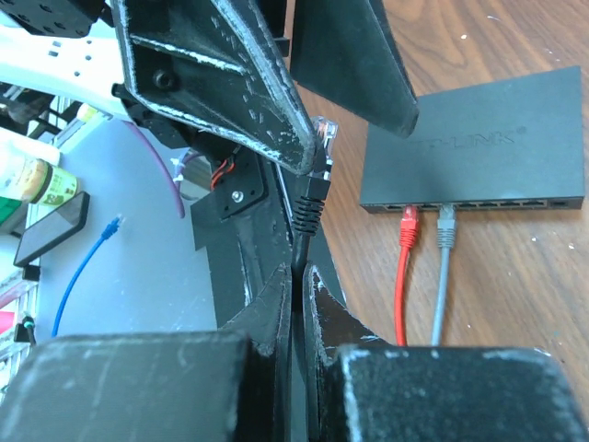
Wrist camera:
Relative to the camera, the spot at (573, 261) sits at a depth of 24.2 centimeters.
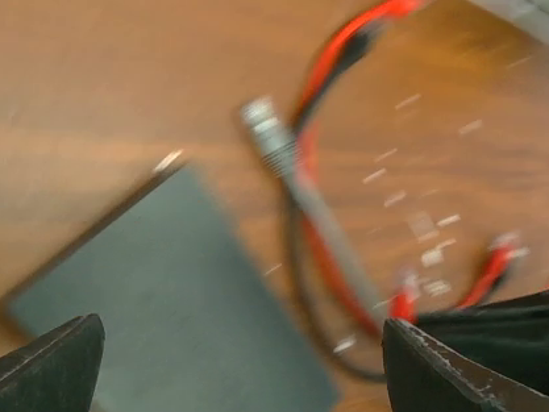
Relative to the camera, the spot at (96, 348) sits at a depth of 14.2 centimeters.
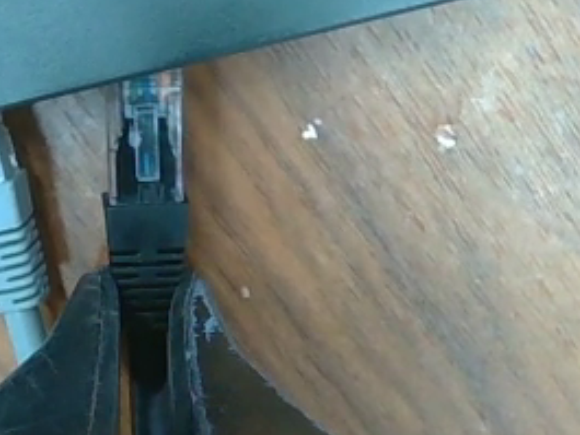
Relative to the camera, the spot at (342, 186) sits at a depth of 14.8 centimeters.
